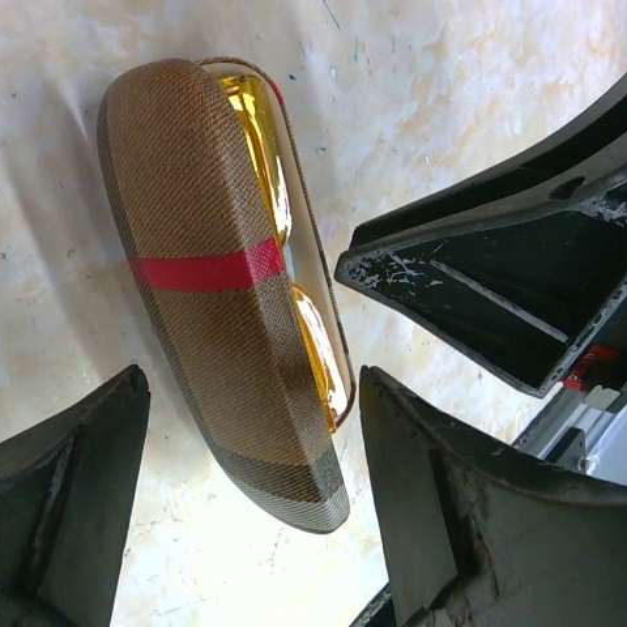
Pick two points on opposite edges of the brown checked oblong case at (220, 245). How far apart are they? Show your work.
Physical span: about 14.4 cm
Edges: (172, 60), (295, 526)
Span in the image = sqrt((295 - 172)^2 + (526 - 60)^2) = 482 px
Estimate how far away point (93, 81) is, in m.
0.168
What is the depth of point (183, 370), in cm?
15.4
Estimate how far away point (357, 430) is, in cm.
28.3
